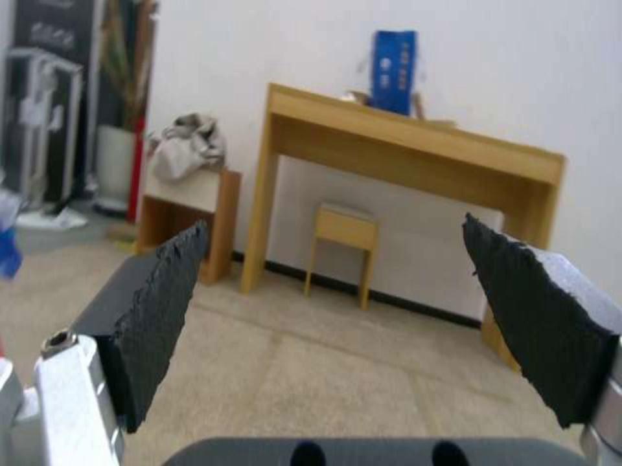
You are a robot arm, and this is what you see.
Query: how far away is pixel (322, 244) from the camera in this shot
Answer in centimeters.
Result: around 191.7 centimeters
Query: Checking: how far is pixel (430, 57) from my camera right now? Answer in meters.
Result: around 1.802 meters
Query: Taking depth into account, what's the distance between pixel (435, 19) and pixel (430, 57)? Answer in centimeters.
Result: around 15.9 centimeters
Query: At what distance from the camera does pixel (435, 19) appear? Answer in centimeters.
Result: around 178.5 centimeters
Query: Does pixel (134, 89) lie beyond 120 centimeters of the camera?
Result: yes
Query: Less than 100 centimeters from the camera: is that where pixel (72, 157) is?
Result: no
